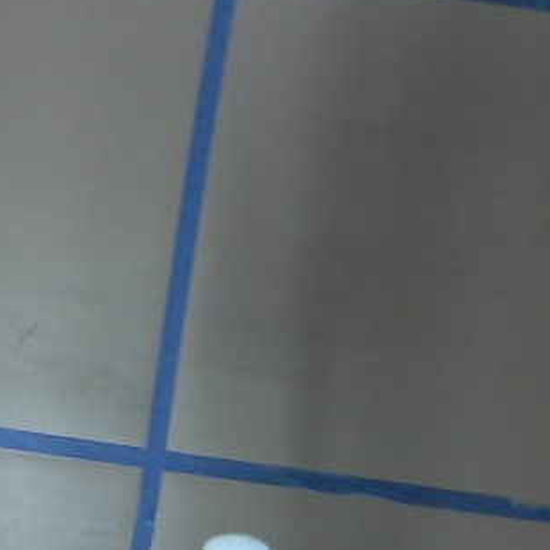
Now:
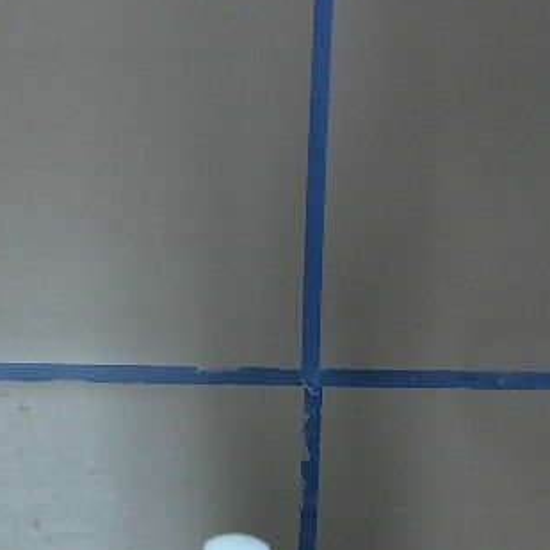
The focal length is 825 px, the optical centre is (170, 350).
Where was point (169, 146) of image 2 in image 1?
[521, 254]
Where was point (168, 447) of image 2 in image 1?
out of view
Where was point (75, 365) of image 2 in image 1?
[377, 481]
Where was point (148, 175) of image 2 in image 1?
[492, 282]
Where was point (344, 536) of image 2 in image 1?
out of view
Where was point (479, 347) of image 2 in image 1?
out of view
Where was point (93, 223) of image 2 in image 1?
[422, 327]
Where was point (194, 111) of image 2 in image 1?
out of view
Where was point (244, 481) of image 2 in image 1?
out of view
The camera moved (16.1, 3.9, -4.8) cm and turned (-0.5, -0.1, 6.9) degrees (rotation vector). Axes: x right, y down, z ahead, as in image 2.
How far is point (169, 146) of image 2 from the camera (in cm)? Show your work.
Match in image 1: (521, 254)
Lens distortion: small
Without the rotation = (521, 254) rotated by (0.5, 0.1, -6.9) degrees = (509, 205)
Disparity in x = 509 - 169 = 340 px
Pixels from centre = 509 - 170 = 339 px
Depth = (focal length * move right - pixels from centre * move ahead) / disparity = (825 * 16.1 - 339 * (-4.8)) / 340 = (13282.5 - (-1627.2)) / 340 = 14909.7 / 340 = 43.9 cm
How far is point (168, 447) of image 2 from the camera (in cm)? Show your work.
Match in image 1: out of view, so can't triangulate
Estimated depth ≈ 45.8 cm
